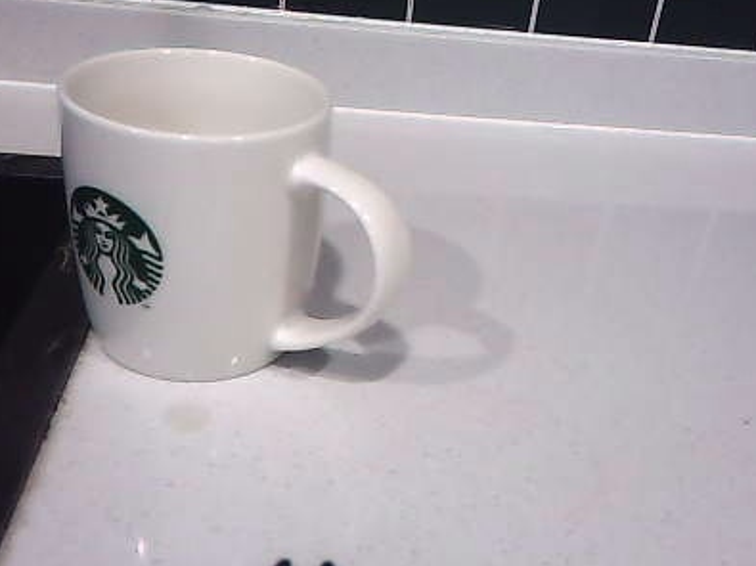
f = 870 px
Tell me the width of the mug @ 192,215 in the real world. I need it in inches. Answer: 3.8
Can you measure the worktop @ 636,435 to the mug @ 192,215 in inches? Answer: 6.4
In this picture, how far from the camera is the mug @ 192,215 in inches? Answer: 10.3
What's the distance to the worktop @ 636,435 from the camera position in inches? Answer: 11.5
